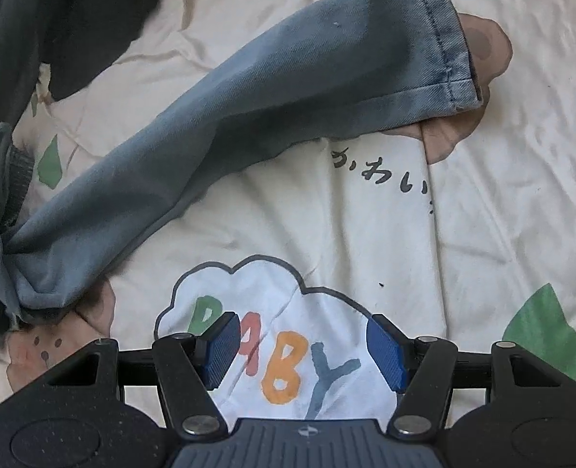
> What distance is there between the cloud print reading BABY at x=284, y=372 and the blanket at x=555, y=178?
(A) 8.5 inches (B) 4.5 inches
(A)
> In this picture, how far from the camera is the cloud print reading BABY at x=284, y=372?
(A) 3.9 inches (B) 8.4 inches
(B)
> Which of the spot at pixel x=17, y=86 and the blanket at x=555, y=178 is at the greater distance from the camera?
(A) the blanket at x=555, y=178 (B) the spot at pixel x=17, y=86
(B)
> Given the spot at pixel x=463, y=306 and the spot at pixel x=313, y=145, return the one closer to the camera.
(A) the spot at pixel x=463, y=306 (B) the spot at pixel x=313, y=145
(A)
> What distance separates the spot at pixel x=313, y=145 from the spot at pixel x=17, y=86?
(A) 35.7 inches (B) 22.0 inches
(B)
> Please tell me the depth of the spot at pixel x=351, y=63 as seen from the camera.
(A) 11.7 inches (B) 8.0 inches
(B)
